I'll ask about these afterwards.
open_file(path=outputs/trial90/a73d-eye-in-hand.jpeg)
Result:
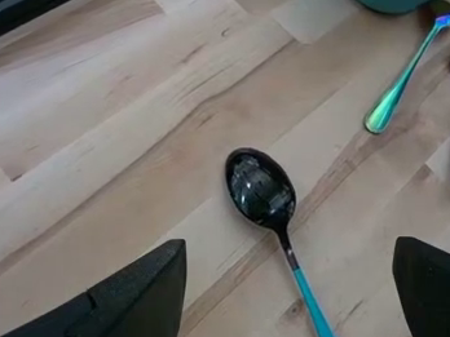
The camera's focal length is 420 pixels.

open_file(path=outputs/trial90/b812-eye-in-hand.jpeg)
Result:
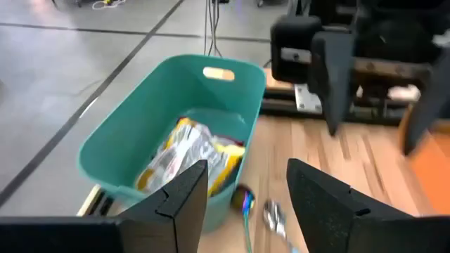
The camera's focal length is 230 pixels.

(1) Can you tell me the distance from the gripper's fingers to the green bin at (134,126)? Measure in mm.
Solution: approximately 276 millimetres
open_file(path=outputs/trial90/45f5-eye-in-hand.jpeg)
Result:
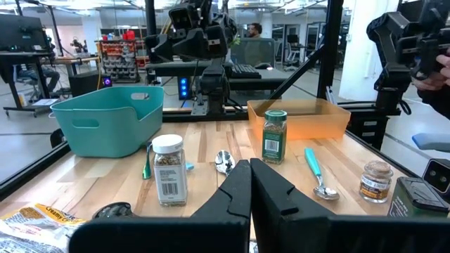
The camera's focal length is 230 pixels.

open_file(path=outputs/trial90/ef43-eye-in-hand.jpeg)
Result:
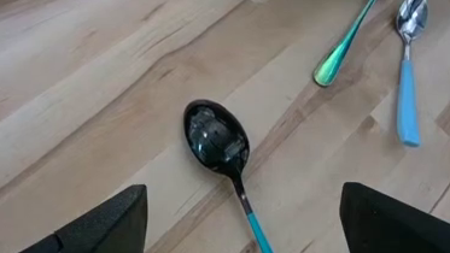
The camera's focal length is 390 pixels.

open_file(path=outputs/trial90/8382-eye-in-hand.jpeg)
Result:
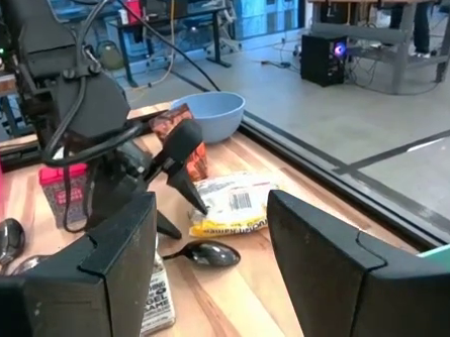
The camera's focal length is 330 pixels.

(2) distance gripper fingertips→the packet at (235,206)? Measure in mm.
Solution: approximately 322 millimetres
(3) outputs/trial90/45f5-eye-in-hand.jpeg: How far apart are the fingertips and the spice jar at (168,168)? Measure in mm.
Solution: approximately 250 millimetres
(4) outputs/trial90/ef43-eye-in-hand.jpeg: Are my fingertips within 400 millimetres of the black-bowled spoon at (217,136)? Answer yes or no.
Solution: yes
